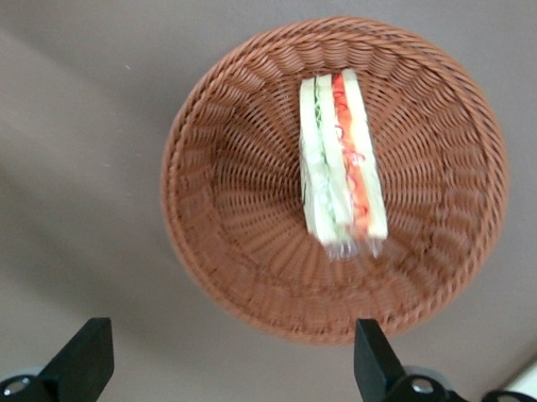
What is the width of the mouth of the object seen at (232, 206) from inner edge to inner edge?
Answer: 27.3 centimetres
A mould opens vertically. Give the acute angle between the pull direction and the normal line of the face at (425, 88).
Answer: 65°
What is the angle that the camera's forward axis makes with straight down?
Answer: 19°
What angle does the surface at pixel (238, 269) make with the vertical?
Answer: 34°
